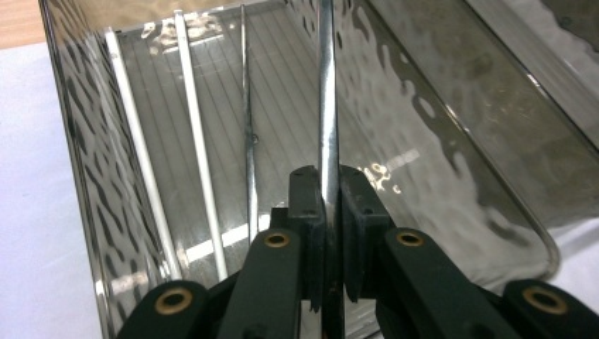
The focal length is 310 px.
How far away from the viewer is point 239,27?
247 mm

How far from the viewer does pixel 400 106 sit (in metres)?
0.168

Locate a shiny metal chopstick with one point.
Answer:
(327,106)

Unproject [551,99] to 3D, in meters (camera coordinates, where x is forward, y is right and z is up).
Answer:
(0.144, 0.120, 0.033)

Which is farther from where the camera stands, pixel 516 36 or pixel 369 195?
pixel 516 36

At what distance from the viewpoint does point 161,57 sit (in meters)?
0.228

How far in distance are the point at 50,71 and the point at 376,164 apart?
23.8cm

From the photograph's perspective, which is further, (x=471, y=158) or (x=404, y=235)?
(x=471, y=158)

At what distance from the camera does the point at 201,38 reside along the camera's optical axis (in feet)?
0.783

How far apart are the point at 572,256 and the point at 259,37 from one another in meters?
0.267

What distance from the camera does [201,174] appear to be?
7.46 inches

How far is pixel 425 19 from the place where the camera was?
197 millimetres

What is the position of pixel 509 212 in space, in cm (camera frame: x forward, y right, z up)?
(12.6, 8.7, -1.8)

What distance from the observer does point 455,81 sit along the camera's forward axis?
0.192m

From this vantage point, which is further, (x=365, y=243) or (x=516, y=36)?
(x=516, y=36)

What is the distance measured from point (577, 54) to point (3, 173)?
0.426m

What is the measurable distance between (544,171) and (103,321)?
0.665 ft

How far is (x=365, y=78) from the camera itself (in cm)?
19.0
